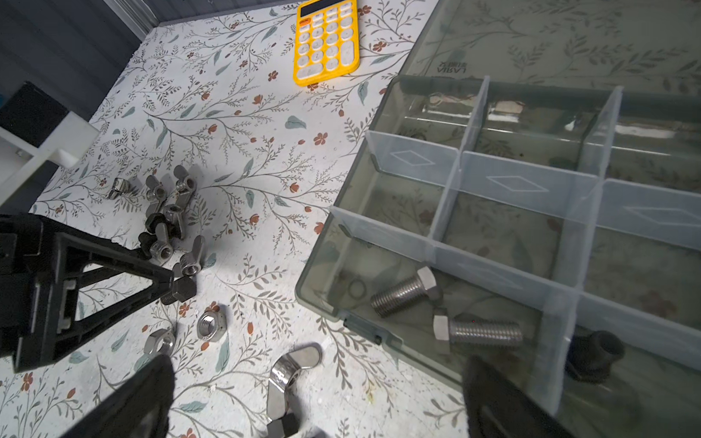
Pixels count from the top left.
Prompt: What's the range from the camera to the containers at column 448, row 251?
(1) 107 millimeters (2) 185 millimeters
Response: (2)

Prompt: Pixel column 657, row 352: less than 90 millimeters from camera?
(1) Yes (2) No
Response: (2)

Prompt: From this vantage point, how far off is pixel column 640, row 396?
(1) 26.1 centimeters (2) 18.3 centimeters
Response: (2)

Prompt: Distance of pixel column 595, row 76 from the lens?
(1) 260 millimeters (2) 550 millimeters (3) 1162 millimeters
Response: (1)

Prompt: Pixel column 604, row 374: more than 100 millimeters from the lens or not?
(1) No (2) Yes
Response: (2)

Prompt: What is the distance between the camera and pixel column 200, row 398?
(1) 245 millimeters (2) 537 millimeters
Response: (1)

